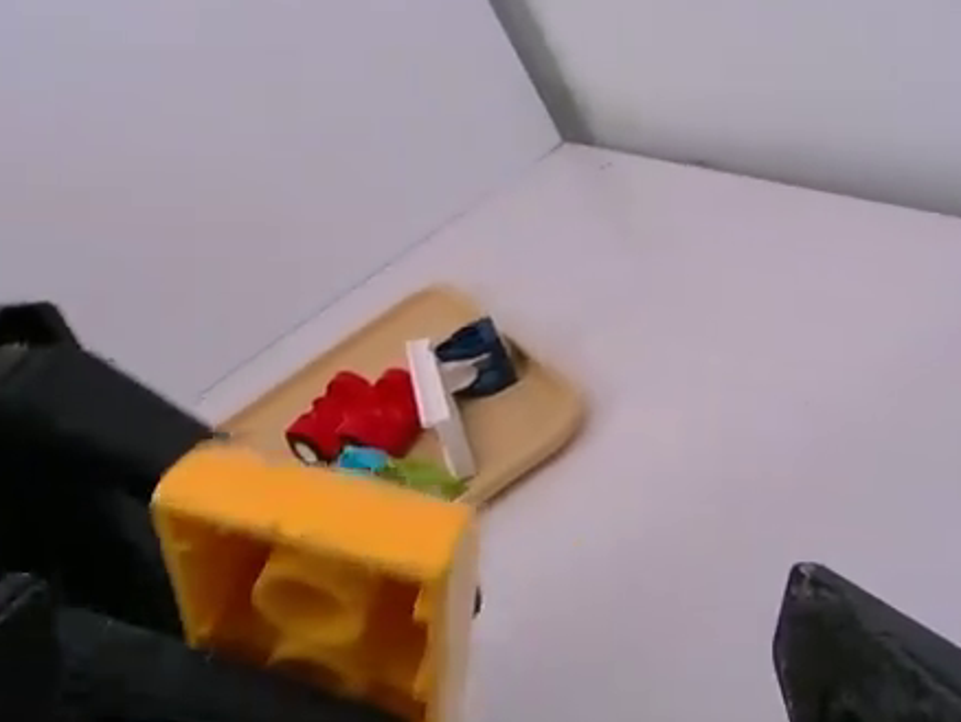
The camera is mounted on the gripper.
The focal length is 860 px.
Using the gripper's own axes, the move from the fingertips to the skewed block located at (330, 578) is 0.8cm left, 1.1cm up and 0.5cm back.
